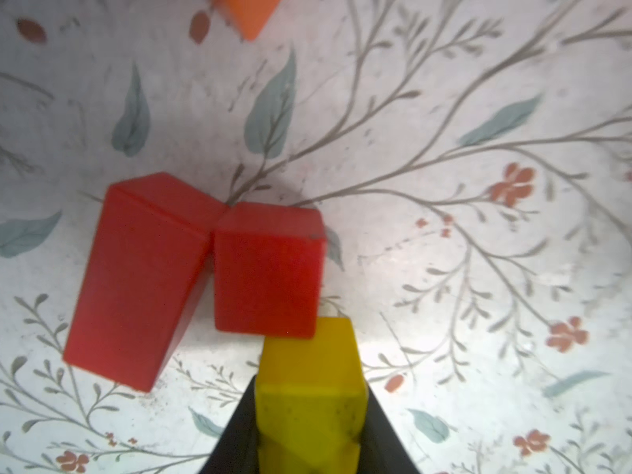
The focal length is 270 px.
Q1. Determine whether the spot at pixel x=115, y=154 is positioned at a distance of less than 4 centimetres from the camera.
A1. no

Q2. What's the camera's distance to the red cube at x=268, y=267?
A2. Its depth is about 7.1 centimetres.

Q3. Figure out whether the longer red brick at x=136, y=279 or the spot at pixel x=429, y=242 is nearer the camera.
A3. The longer red brick at x=136, y=279 sits closer.

Q4. Distance of the yellow block at x=306, y=356 from camera < 4.2 centimetres?
A4. no

Q5. Give the depth of the spot at pixel x=316, y=292 relative to the camera.
A5. Looks like 7.5 centimetres.

